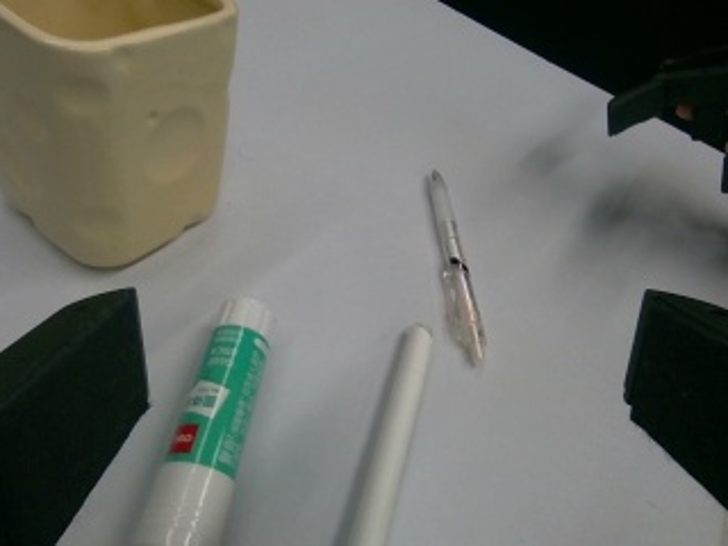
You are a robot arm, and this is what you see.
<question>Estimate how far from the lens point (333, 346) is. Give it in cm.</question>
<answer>Around 23.6 cm.</answer>
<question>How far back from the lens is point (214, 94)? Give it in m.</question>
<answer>Maybe 0.199 m.</answer>
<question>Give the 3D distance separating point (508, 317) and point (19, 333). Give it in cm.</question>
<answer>approx 24.0 cm</answer>
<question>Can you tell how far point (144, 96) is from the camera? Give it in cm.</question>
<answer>That's 16.8 cm.</answer>
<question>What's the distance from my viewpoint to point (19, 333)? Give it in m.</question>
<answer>0.195 m, roughly.</answer>
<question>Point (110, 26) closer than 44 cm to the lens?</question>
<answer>Yes</answer>
